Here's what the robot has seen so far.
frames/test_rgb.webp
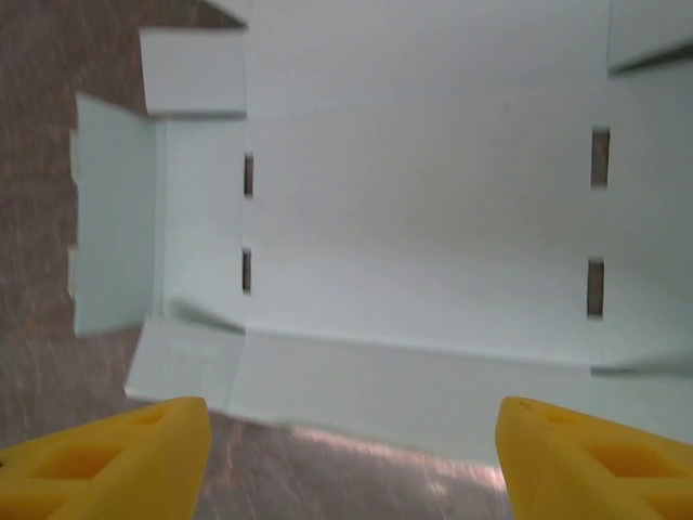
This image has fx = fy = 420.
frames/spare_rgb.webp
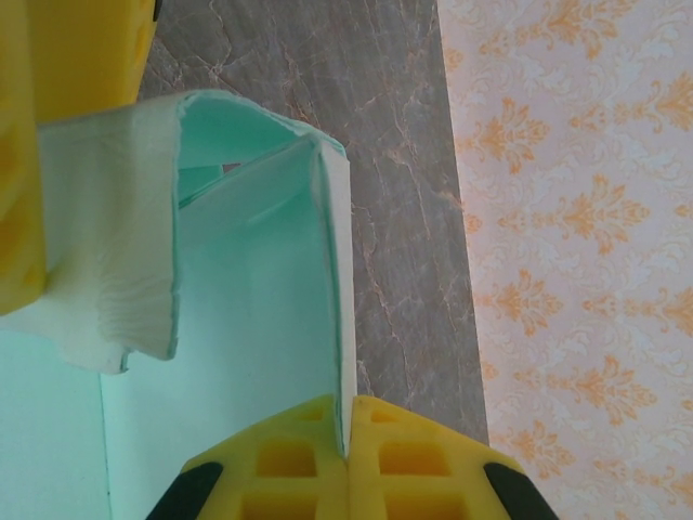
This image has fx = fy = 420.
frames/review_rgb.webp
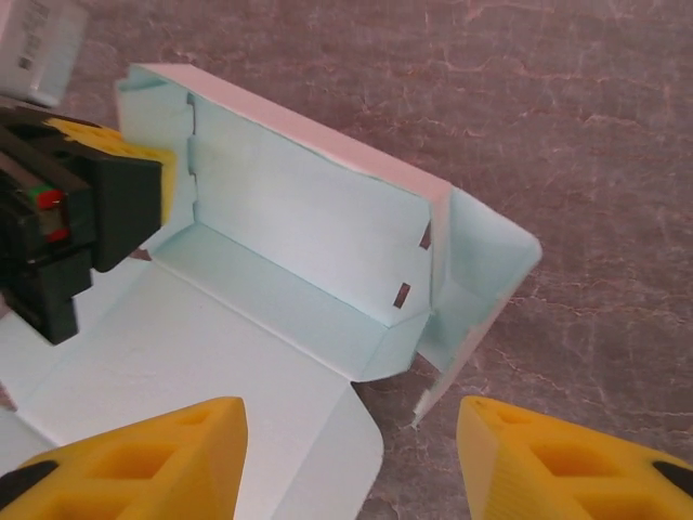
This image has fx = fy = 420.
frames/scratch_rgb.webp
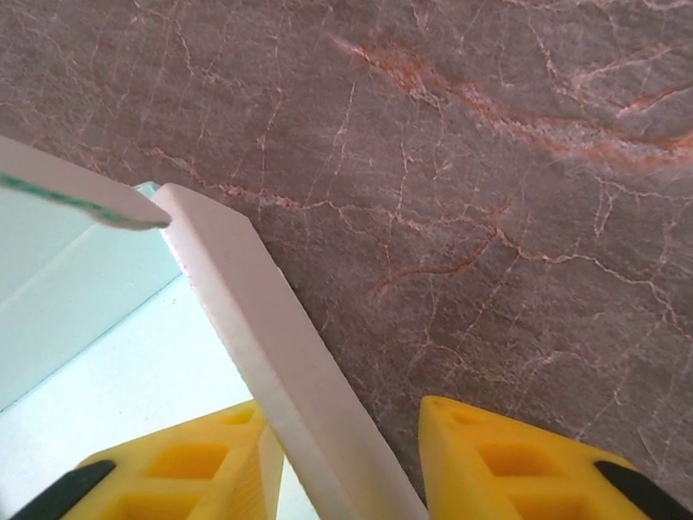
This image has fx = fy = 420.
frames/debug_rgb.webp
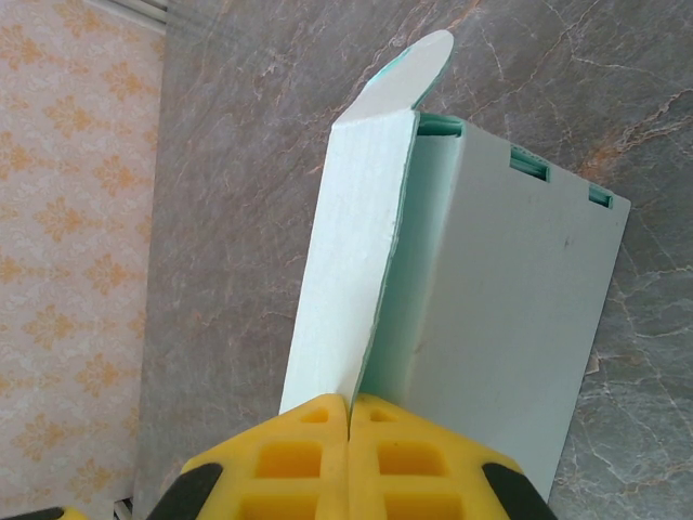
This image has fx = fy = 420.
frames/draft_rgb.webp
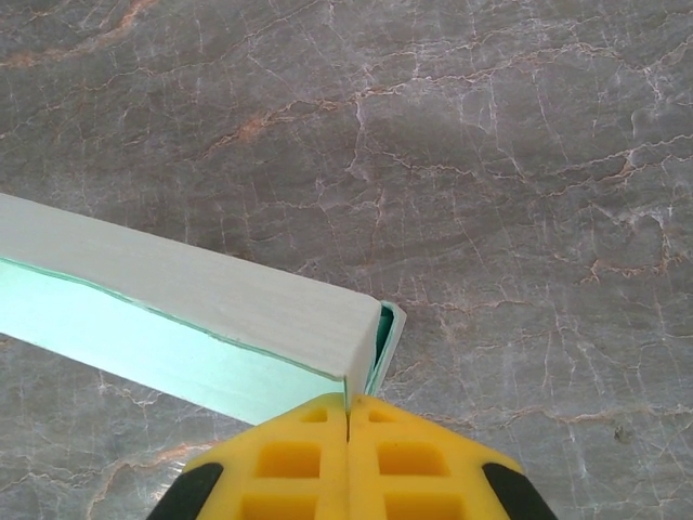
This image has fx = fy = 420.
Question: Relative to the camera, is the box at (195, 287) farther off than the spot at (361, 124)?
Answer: No.

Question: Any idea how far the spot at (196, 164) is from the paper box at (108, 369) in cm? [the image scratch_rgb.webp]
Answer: 7.2

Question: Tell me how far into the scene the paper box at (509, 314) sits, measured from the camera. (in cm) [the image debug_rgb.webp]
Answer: 11.0

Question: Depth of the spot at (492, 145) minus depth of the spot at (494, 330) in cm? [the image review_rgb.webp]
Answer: 4.5

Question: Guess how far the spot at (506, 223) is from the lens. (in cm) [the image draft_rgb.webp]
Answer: 21.1

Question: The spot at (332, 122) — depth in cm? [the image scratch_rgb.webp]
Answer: 12.3

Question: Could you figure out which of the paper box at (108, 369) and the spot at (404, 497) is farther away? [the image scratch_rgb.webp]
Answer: paper box at (108, 369)

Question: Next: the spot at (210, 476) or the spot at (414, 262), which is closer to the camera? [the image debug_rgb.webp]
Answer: spot at (210, 476)

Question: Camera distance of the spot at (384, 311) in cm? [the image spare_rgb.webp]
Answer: 27.6

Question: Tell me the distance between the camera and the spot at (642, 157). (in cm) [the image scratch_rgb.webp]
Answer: 10.3

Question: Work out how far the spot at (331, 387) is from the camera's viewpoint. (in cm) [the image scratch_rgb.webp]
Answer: 10.0

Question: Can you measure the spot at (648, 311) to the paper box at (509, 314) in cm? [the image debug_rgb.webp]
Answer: 6.8

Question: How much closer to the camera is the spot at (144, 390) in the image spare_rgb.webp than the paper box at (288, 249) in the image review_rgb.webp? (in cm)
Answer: 10.6

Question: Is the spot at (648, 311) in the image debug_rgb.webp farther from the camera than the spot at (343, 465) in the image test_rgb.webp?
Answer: No.

